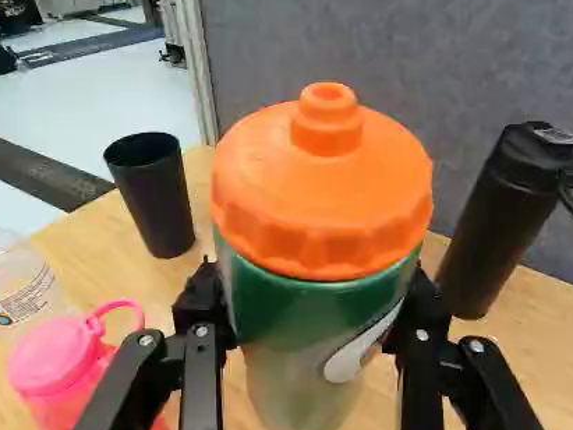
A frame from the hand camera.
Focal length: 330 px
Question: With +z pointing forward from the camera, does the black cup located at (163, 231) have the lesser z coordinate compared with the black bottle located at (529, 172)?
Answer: No.

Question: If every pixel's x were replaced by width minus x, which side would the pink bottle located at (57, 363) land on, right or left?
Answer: Right.

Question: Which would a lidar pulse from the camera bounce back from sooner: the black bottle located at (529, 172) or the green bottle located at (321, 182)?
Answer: The green bottle.

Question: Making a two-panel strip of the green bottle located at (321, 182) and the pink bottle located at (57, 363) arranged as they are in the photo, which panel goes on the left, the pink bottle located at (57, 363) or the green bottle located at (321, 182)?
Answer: The pink bottle.

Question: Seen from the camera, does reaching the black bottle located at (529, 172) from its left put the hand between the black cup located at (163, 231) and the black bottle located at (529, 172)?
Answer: Yes.

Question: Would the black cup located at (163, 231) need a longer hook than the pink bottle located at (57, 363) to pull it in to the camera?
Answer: Yes.

